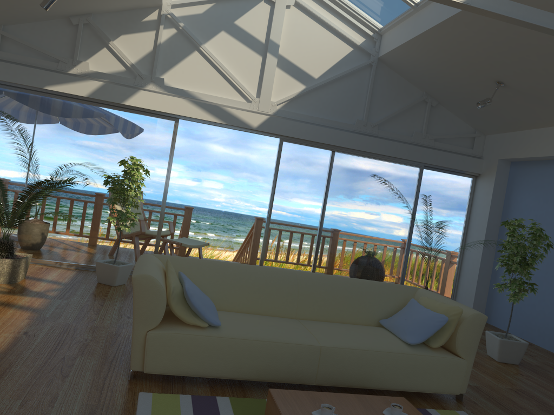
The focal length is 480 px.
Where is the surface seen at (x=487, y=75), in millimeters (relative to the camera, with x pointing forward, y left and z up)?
(5345, -2348, 1468)

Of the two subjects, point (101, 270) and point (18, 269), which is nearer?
point (18, 269)

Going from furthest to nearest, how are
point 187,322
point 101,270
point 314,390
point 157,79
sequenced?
point 157,79 → point 101,270 → point 314,390 → point 187,322

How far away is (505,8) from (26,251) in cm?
538

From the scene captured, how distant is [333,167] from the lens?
20.7 ft

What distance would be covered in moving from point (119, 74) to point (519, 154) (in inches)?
198

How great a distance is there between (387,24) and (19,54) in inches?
173

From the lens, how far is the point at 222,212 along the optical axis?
497 inches

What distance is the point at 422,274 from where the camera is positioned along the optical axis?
675 cm

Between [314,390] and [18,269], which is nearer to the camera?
[314,390]

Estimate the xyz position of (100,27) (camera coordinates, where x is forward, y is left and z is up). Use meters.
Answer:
(5.59, 2.05, 2.09)

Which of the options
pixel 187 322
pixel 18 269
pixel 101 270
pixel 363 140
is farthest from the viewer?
pixel 363 140

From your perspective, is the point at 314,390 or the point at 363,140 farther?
the point at 363,140

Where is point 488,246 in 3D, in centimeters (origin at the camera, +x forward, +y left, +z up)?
(649, -286, -53)

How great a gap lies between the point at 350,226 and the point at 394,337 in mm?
3050

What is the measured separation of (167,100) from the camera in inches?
225

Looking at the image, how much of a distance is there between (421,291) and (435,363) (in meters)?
0.85

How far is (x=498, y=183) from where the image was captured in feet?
21.2

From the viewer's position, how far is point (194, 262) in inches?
143

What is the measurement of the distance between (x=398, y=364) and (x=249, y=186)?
9.77 meters

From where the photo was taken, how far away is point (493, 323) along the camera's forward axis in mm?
6333

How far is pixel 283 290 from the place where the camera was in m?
3.67

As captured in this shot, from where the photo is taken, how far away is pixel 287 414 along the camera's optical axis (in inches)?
89.3
